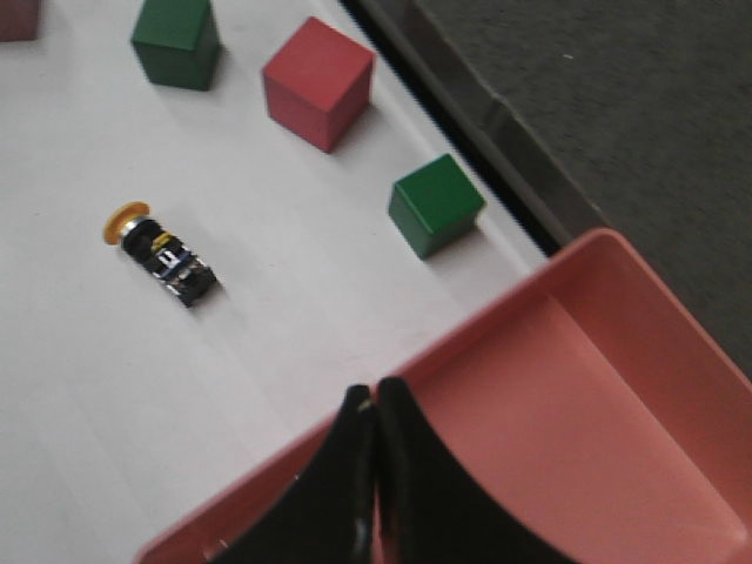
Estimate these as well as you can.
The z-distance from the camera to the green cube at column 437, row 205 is 39.9 cm.
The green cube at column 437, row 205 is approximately 6.1 cm in width.
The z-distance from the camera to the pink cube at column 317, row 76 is 41.2 cm.
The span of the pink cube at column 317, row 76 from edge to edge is 7.9 cm.
